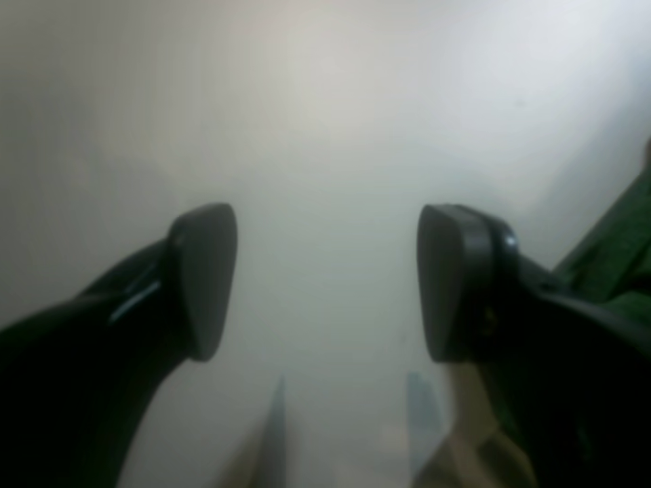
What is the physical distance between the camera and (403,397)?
17.8cm

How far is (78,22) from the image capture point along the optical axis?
22.9 centimetres

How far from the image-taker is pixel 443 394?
0.18m

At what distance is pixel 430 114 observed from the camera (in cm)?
20.0

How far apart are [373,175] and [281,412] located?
130 millimetres

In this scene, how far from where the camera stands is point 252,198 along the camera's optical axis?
0.661ft

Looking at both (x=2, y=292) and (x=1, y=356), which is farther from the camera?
(x=2, y=292)

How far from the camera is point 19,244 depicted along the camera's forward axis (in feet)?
0.68

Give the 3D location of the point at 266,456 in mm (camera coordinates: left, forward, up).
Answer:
(29, 180, -104)

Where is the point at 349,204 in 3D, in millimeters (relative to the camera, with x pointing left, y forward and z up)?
(-13, 196, 21)

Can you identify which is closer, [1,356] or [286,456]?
[1,356]

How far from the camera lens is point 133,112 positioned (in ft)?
0.71

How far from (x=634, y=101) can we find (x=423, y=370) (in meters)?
0.18

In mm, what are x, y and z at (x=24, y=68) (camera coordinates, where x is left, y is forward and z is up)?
(181, 227, 106)

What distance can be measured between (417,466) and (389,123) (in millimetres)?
175

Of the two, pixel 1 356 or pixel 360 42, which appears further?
pixel 360 42

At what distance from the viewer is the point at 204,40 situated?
219 mm

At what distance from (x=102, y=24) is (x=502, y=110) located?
0.24 meters

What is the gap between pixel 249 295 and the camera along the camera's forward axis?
19.3cm

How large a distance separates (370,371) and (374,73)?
0.16 m

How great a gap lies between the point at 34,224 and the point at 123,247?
0.06 m
